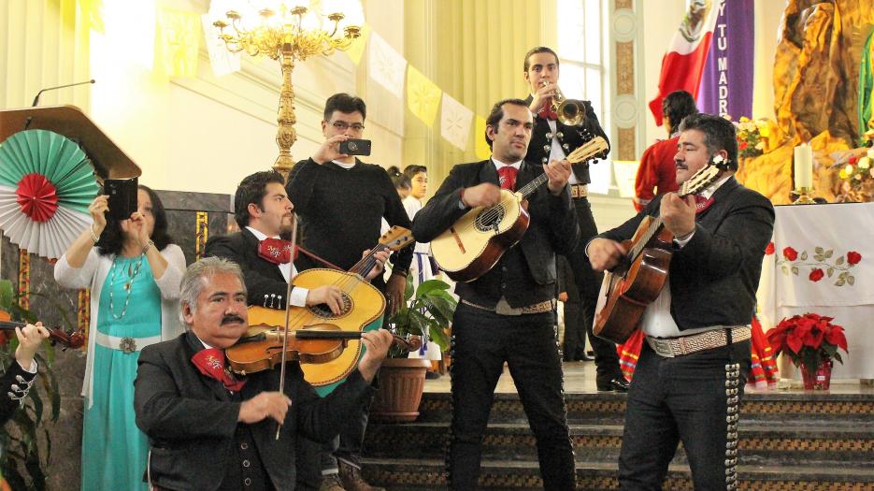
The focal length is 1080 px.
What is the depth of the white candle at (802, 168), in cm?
718.8
